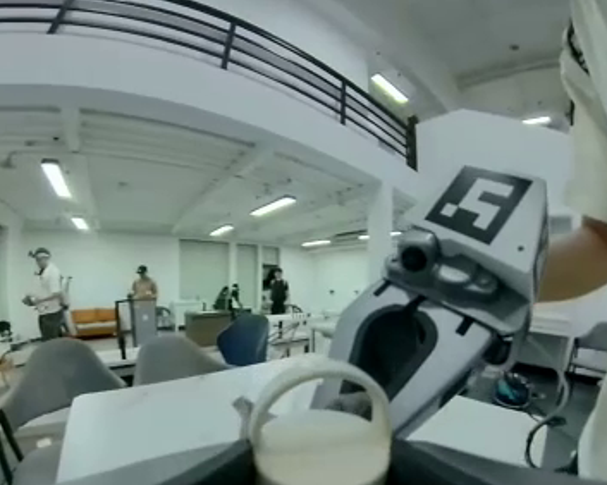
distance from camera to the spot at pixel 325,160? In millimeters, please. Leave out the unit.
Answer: 2910
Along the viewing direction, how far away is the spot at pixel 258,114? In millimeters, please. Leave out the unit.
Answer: 2287
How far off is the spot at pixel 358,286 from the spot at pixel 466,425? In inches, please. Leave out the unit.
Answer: 212
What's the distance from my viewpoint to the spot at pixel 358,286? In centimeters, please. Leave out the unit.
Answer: 559
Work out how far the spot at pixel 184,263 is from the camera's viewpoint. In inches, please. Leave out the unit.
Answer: 230
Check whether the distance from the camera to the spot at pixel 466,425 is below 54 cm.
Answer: Yes
